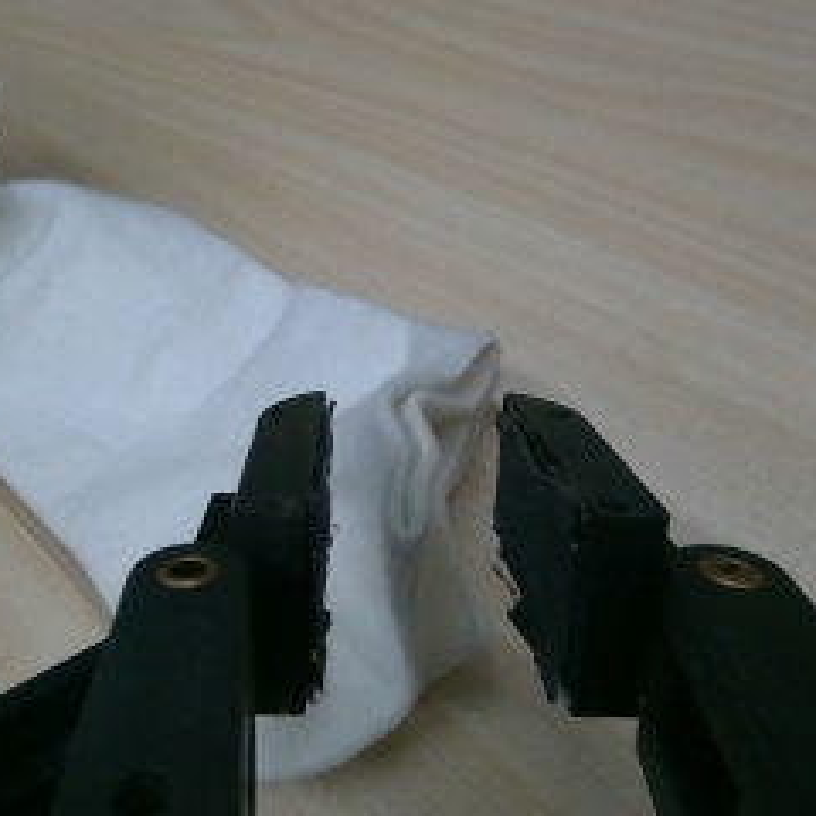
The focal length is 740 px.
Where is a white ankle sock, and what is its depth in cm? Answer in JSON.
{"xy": [103, 338], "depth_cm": 18.3}
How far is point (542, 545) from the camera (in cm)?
8.1
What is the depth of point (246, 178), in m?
0.214
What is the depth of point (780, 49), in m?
0.191
